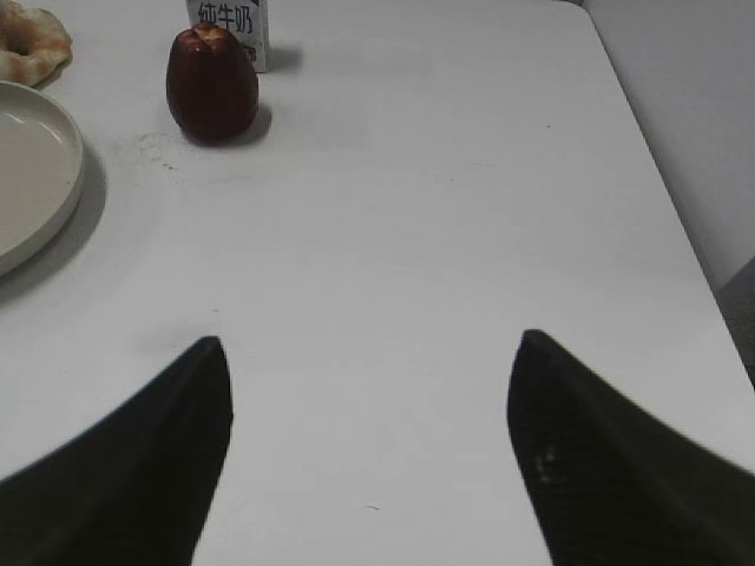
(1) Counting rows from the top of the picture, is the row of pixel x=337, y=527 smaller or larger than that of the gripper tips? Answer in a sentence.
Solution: The row number is larger for pixel x=337, y=527.
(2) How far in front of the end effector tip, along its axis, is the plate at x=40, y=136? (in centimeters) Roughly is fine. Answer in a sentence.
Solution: The forward distance from the fingertips along the approach axis to the plate at x=40, y=136 is 36 centimeters.
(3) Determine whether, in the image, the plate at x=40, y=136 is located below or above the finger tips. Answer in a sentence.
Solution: The plate at x=40, y=136 appears above the finger tips in the image.
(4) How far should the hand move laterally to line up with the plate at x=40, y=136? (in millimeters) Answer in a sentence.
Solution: In the left-right direction, the plate at x=40, y=136 is displaced from the claw by 252 millimeters to the left.
